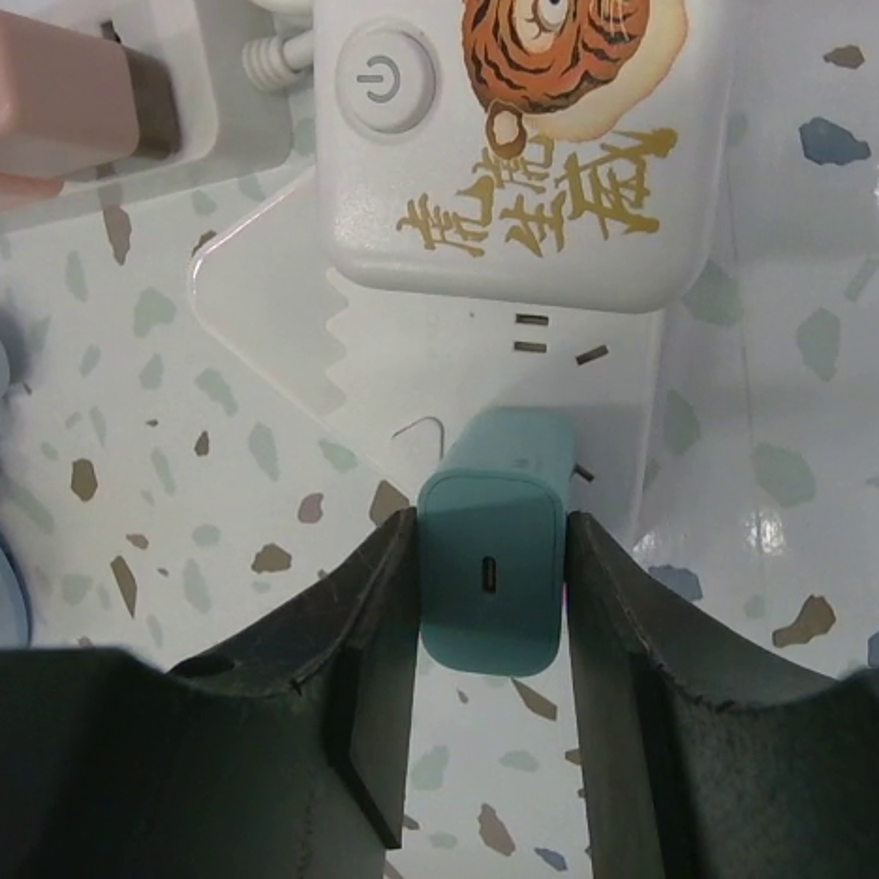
distance from the white power strip at (x=192, y=23) to the teal plug at (x=496, y=498) (centimeters)? Round it. Answer in a sentence.
Answer:
From the white power strip at (x=192, y=23) to the teal plug at (x=496, y=498) it is 15 cm.
Compare the teal plug with the white power strip at (x=192, y=23): which one is closer to the camera? Answer in a sentence.
Answer:
Comparing how far the teal plug and the white power strip at (x=192, y=23) are from the camera, the nearer is the teal plug.
What's your best estimate of how long the teal plug is (centimeters)? Round it. Tell me briefly.
Answer:
Physically, the teal plug is about 5 cm in length.
